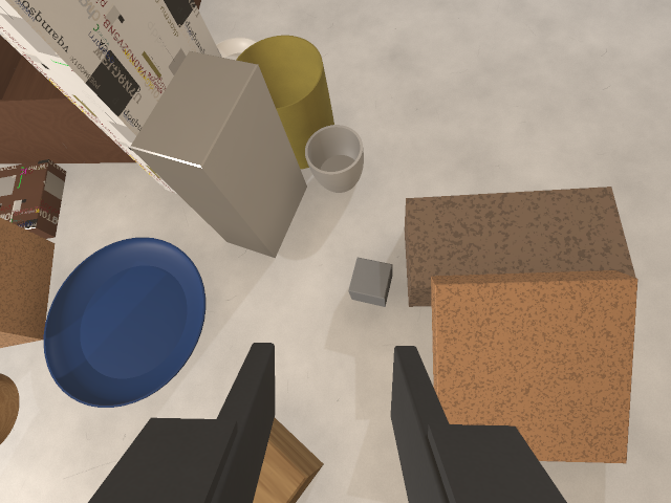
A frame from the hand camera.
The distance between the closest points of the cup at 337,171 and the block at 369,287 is 66 millimeters.
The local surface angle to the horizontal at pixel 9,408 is 81°.
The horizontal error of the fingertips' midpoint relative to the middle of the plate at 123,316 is 205 millimeters.
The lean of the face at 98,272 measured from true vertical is 67°.
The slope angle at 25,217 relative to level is 0°.
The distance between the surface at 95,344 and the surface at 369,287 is 233 millimeters.
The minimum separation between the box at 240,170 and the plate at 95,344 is 31 millimeters.
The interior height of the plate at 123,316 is 13 millimeters.
